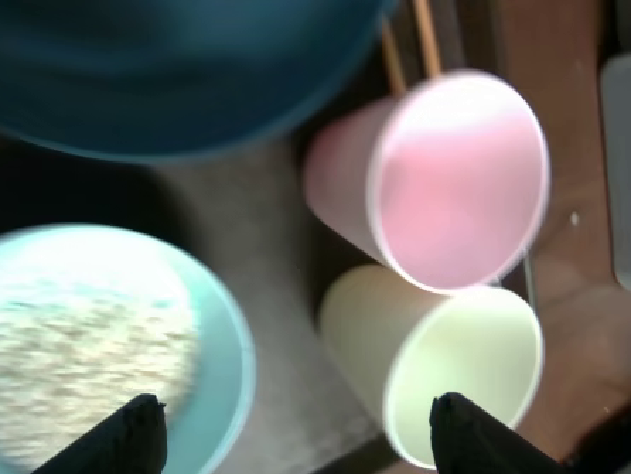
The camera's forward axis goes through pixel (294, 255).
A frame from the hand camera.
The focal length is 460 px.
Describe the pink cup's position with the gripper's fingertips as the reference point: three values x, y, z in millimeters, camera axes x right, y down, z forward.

[61, -74, 113]

